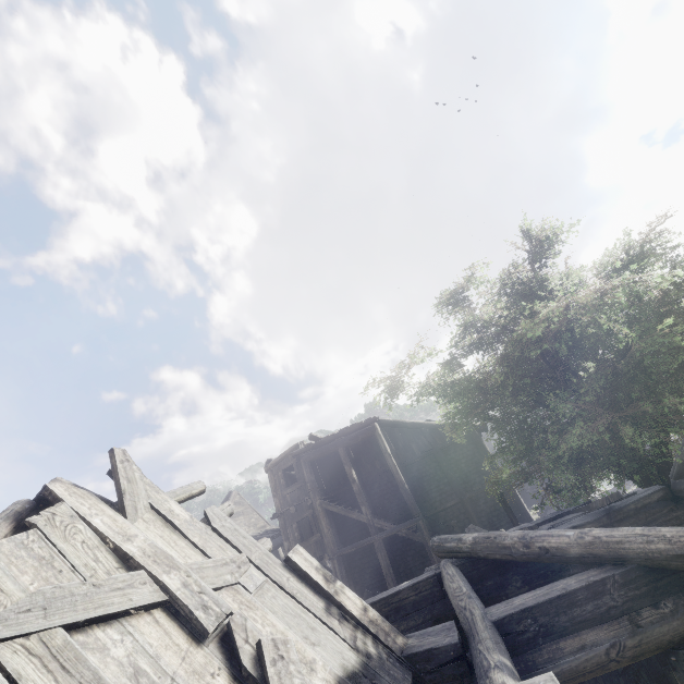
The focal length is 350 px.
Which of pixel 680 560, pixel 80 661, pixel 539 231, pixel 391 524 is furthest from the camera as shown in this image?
pixel 391 524

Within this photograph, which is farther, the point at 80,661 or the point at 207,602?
the point at 207,602

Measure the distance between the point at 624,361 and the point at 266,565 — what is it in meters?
8.60

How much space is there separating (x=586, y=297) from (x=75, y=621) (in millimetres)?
10142

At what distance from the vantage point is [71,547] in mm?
3427

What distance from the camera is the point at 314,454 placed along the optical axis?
1971 cm

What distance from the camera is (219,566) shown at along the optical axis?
406 centimetres

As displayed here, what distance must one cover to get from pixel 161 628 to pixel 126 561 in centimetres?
79

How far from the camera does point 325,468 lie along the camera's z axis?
70.4 ft

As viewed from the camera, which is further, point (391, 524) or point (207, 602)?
point (391, 524)

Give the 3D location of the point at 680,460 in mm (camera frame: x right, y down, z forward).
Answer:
(6126, 2169, 6255)

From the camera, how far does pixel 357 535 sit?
19.6 m

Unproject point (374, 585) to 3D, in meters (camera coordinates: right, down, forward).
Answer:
(1.72, 13.01, 18.43)

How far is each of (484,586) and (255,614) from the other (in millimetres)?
4707

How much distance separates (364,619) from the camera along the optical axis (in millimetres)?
4422

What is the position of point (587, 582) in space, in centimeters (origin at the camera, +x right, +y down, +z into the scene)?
(306, 301, 431)

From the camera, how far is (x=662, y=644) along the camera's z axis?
3969 millimetres

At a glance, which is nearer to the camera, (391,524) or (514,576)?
(514,576)

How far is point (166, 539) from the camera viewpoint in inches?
163

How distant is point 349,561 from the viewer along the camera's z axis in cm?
1914

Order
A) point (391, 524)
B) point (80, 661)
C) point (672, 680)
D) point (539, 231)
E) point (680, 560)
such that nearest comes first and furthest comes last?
point (80, 661) < point (680, 560) < point (672, 680) < point (539, 231) < point (391, 524)

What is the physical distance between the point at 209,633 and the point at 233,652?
0.30m

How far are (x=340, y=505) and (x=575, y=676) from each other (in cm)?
1749
